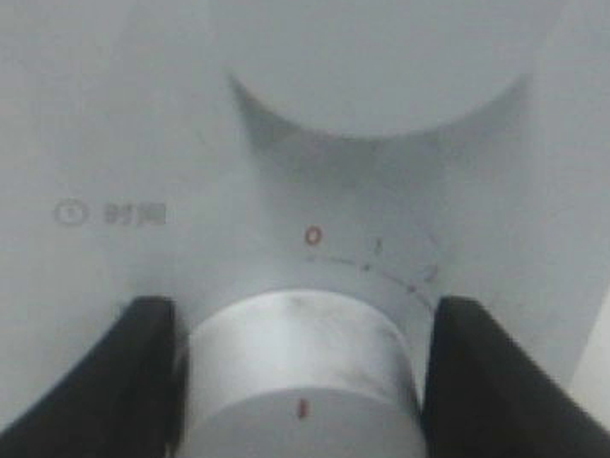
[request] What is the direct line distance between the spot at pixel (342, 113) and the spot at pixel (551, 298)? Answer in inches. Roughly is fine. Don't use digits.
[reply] Two inches
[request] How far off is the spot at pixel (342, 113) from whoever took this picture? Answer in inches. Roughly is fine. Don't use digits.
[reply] Three inches
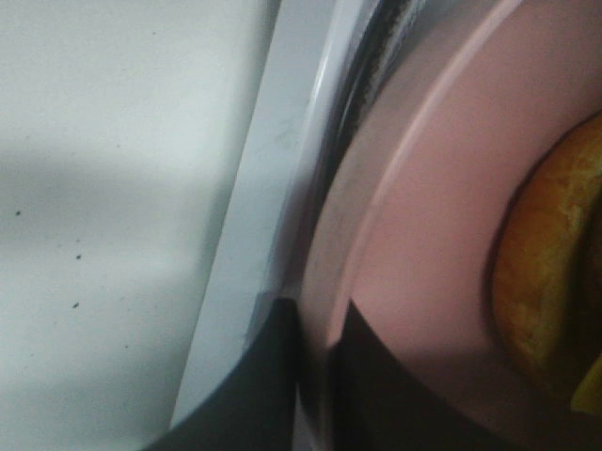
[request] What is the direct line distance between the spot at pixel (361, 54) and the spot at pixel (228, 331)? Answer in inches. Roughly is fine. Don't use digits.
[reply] Three inches
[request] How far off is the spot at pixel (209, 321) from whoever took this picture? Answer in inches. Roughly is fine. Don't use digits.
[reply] Six inches
